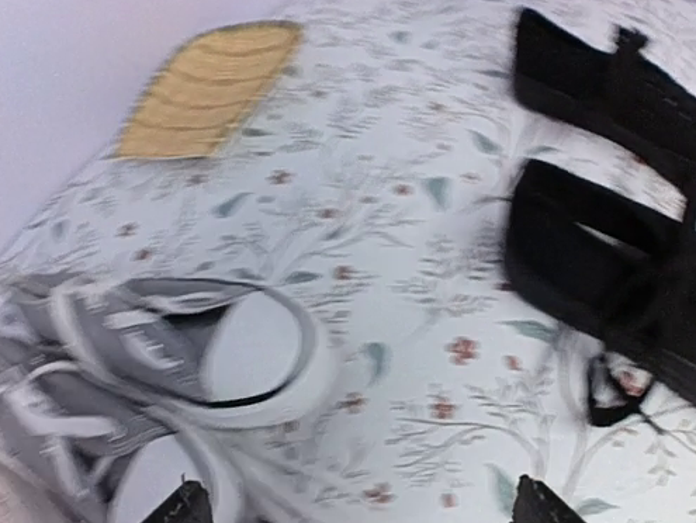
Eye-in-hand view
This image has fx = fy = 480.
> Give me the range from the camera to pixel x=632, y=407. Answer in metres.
Close to 0.218 m.
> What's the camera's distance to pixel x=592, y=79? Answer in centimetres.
It's roughly 30.1 cm from the lens.
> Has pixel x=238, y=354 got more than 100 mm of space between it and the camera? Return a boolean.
True
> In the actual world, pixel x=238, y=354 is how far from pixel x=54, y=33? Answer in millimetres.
Straight line: 383 mm.
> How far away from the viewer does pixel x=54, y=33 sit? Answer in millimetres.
I'd say 374 mm.
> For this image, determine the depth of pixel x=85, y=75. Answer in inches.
16.6 in, roughly.
